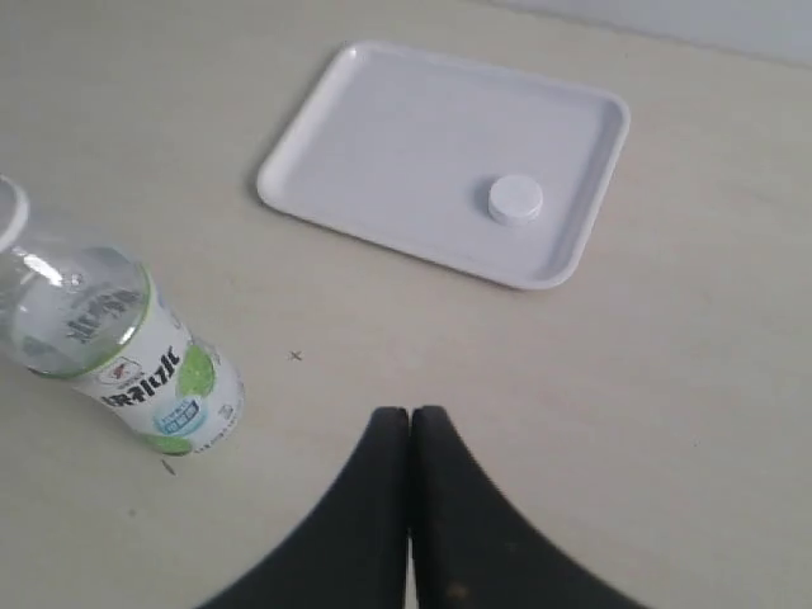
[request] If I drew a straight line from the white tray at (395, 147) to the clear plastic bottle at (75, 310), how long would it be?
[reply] 0.30 m
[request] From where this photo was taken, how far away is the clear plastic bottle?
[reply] 0.28 m
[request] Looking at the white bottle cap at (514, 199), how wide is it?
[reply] 0.04 m
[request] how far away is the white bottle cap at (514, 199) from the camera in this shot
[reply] 0.47 m
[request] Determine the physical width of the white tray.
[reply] 0.26 m
